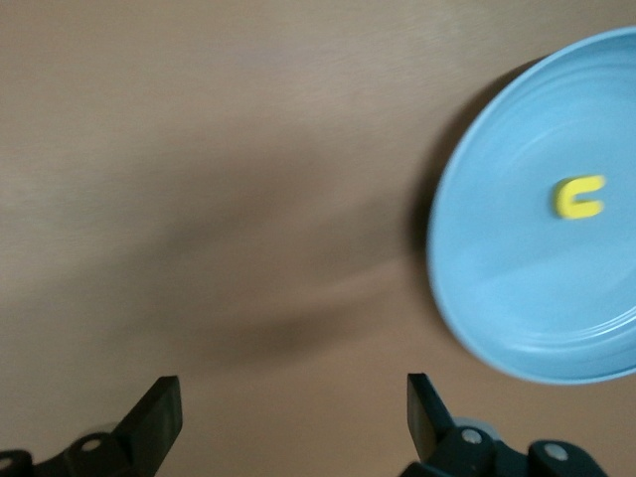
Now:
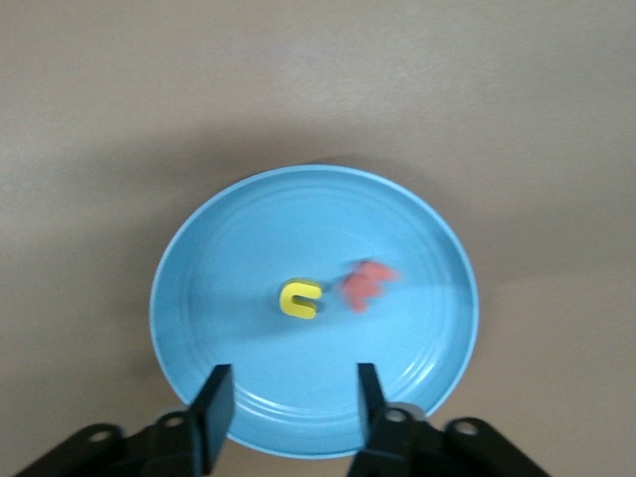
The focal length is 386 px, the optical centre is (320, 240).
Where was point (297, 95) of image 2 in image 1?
out of view
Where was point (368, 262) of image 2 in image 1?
out of view
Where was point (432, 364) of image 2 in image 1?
out of view
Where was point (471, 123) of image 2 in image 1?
out of view
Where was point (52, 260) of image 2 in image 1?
[294, 210]
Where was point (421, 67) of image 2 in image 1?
out of view
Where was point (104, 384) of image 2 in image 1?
[351, 343]
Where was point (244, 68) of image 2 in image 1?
out of view
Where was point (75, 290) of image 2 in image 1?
[319, 240]
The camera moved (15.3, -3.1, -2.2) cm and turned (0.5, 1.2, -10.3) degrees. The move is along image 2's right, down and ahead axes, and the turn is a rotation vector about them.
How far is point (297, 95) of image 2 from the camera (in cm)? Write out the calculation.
In image 1: out of view, so can't triangulate
Depth ≈ 21.5 cm
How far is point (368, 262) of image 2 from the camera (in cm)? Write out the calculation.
In image 1: out of view, so can't triangulate
Depth ≈ 23.9 cm
